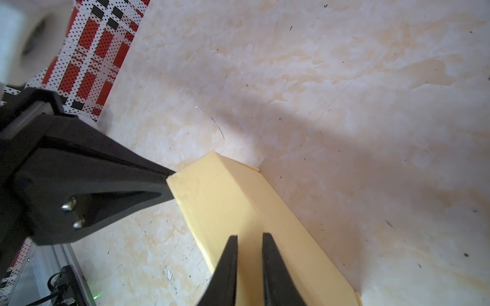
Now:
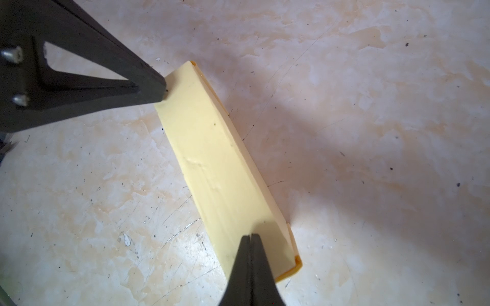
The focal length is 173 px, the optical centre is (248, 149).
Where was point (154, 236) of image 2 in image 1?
[189, 276]
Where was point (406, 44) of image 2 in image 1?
[489, 78]
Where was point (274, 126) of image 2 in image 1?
[303, 179]
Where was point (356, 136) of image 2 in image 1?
[408, 202]
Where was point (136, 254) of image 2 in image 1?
[175, 289]
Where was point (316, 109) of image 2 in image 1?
[353, 163]
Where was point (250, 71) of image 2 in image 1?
[278, 117]
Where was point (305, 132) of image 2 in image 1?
[340, 191]
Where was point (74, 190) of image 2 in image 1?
[134, 220]
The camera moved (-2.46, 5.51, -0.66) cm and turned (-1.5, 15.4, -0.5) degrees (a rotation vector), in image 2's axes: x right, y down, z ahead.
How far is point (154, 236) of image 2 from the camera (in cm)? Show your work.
In image 1: (189, 276)
Lens distortion: small, but non-square pixels can throw off triangulation
Depth by eye ~ 21.9 cm
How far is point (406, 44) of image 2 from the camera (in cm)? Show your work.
In image 1: (489, 78)
Lens distortion: small, but non-square pixels can throw off triangulation
Depth by eye ~ 20.1 cm
